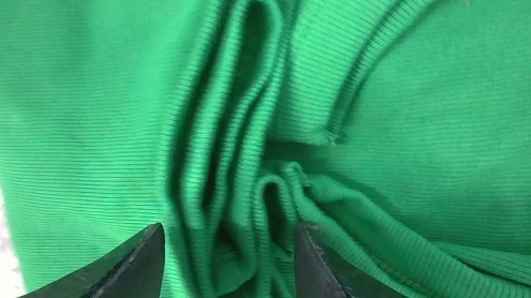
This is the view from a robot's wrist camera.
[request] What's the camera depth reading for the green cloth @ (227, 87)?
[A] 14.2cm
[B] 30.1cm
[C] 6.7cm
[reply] [A] 14.2cm
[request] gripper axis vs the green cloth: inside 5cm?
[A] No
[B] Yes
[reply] [B] Yes
